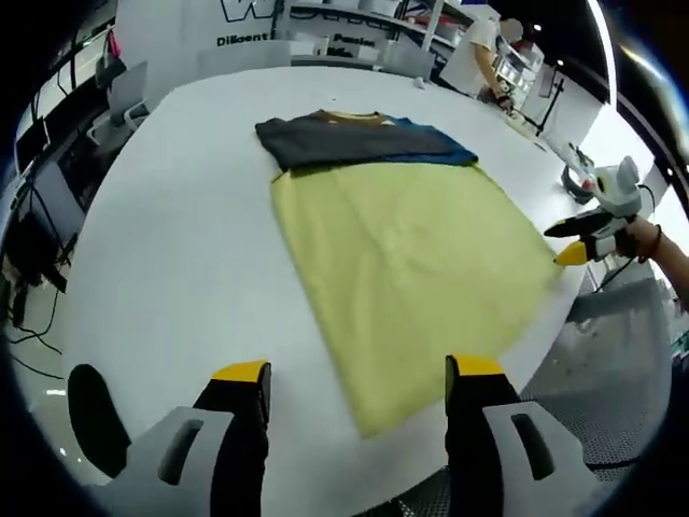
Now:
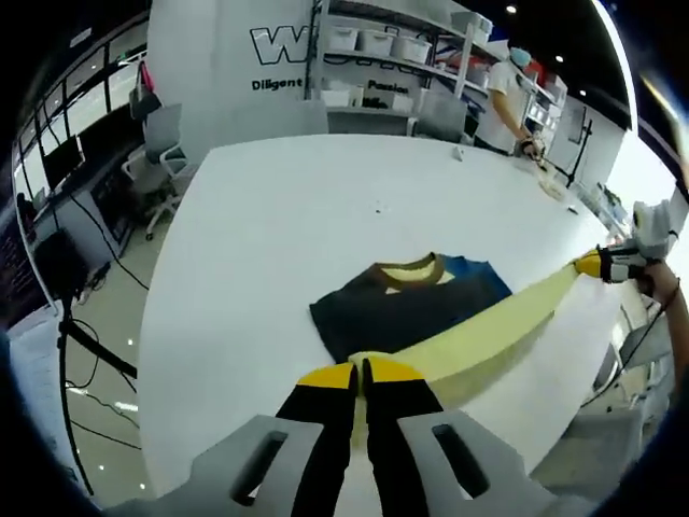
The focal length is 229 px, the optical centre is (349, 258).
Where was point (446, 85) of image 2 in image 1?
[414, 40]
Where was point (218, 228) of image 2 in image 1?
[179, 121]
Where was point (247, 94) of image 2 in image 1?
[212, 48]
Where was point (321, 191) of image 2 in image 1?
[279, 90]
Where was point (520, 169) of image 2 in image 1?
[484, 107]
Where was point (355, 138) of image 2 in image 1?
[316, 67]
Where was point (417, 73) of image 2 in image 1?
[385, 28]
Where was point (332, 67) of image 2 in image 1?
[298, 21]
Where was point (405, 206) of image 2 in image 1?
[360, 98]
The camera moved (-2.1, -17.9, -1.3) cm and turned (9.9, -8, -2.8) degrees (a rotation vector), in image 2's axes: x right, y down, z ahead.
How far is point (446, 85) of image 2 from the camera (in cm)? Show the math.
Match in image 1: (414, 40)
Lens distortion: too large to triangulate
Depth: about 219.9 cm
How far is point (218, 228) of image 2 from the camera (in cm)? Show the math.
Match in image 1: (179, 121)
Lens distortion: too large to triangulate
Depth: about 41.3 cm
